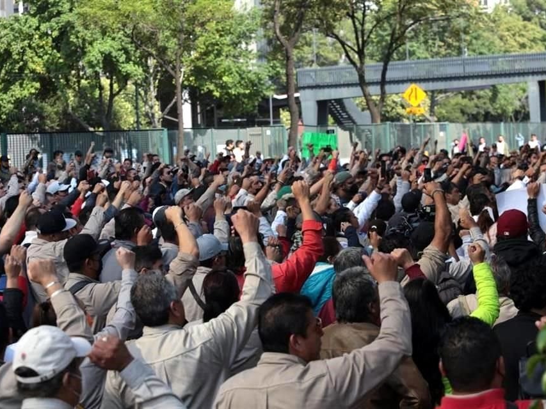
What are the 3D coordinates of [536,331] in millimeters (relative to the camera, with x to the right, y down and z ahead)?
(1292, 626, 5706)

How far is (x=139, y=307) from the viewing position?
5.55m

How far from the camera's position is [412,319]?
594 centimetres

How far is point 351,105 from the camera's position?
6037cm

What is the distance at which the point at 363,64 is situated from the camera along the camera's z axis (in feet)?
144

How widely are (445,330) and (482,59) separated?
2091 inches

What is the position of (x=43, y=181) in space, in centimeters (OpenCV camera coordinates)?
(-254, -25, 1295)

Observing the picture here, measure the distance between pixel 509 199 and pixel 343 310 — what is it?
22.9 feet

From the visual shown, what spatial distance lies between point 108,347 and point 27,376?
306 mm

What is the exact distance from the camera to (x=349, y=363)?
465cm

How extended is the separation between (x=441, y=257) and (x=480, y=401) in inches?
131

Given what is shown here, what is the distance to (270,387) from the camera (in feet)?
15.4

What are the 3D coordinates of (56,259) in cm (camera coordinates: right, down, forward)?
(-154, 39, 831)

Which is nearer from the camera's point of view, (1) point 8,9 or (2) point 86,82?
(2) point 86,82

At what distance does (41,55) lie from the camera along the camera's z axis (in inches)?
2063

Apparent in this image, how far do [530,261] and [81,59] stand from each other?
1794 inches

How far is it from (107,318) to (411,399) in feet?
7.26

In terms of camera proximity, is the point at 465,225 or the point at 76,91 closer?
the point at 465,225

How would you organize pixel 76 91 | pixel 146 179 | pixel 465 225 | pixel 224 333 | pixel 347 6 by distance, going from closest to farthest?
1. pixel 224 333
2. pixel 465 225
3. pixel 146 179
4. pixel 347 6
5. pixel 76 91

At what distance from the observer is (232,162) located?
23541mm

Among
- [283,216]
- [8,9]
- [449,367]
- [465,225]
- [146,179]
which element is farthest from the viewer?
[8,9]

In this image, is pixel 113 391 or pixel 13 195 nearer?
pixel 113 391

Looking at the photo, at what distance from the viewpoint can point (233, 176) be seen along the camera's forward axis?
52.6 ft
